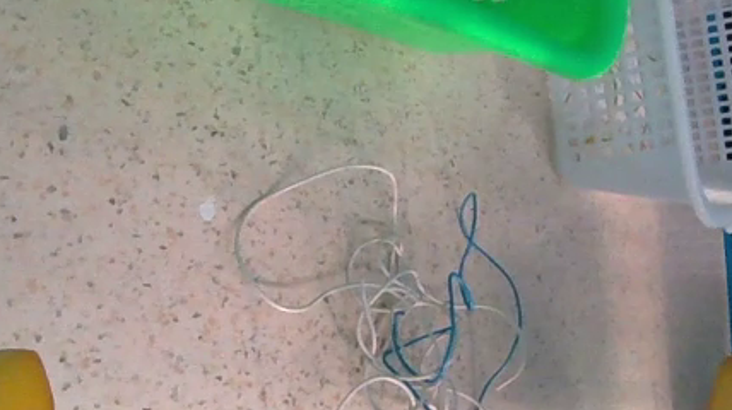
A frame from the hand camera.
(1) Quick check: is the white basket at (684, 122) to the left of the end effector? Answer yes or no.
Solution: no
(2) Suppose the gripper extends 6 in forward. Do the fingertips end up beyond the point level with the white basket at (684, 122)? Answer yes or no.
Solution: no
